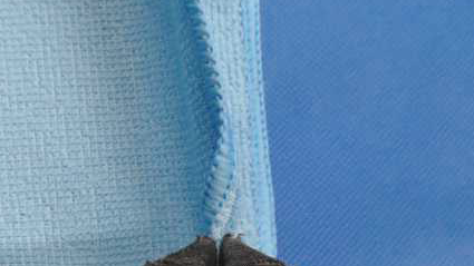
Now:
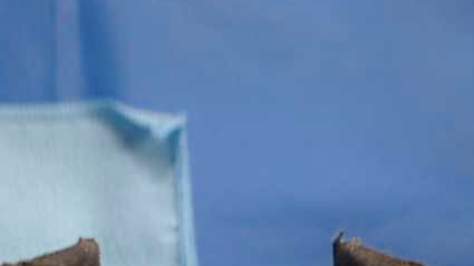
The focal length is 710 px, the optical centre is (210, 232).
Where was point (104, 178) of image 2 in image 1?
out of view
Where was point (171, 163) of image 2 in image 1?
out of view
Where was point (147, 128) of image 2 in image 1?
out of view
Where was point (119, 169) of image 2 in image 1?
out of view
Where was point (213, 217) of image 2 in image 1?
out of view
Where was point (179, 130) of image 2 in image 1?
out of view
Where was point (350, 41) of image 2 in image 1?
out of view
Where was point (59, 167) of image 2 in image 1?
out of view
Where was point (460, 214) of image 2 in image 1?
out of view
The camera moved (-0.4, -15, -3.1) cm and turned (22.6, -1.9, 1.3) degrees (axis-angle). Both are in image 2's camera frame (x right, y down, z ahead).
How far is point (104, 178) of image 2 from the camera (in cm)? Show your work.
In image 1: out of view, so can't triangulate
Depth by eye: about 30.8 cm
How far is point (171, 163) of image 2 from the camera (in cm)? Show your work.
In image 1: out of view, so can't triangulate
Depth by eye: about 32.5 cm
